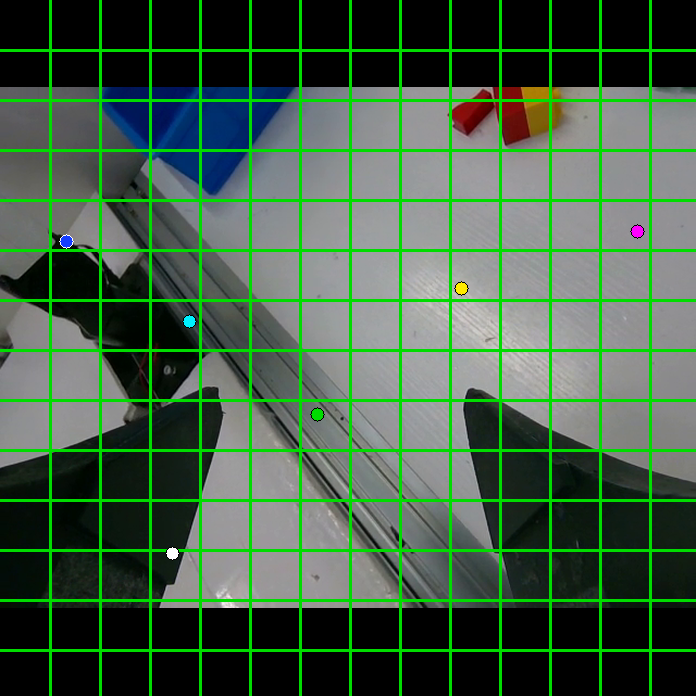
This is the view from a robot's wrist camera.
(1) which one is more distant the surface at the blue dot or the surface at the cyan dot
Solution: The surface at the cyan dot
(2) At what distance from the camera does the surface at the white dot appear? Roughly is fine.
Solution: 4 inches
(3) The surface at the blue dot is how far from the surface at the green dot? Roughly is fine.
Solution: 11 inches
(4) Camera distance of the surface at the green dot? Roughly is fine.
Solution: 15 inches
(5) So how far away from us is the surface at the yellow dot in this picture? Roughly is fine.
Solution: 13 inches
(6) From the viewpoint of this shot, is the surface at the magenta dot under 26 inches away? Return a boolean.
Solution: True
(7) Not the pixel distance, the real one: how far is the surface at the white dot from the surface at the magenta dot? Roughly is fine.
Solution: 12 inches
